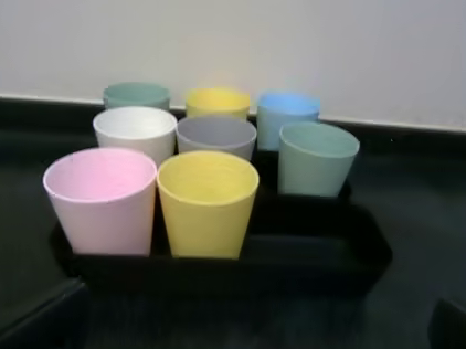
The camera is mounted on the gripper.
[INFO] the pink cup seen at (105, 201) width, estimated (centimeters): 6.5
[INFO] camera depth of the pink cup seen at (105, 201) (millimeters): 224
